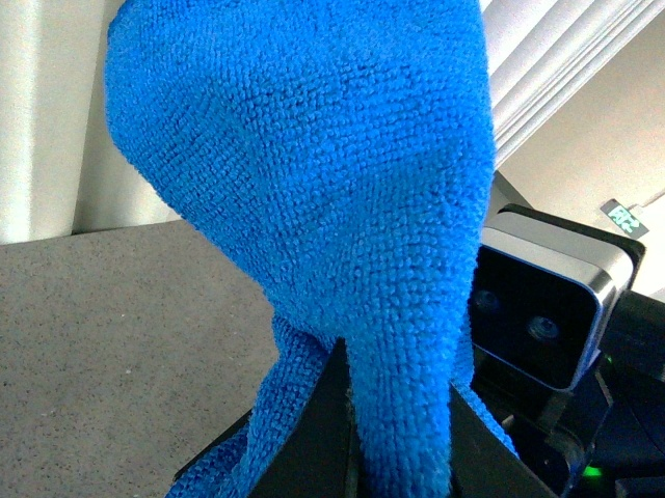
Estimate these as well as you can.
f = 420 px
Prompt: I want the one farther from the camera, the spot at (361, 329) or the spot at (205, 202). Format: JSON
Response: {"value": "spot at (205, 202)"}

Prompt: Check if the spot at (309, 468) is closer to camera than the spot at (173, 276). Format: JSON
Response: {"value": true}

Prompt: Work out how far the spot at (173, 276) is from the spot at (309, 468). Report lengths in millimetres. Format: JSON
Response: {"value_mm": 510}

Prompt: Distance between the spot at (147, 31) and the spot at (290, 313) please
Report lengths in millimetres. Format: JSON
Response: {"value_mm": 78}

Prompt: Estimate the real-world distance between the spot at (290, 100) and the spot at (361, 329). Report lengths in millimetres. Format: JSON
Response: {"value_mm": 52}

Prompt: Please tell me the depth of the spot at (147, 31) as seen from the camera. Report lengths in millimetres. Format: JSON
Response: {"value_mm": 102}

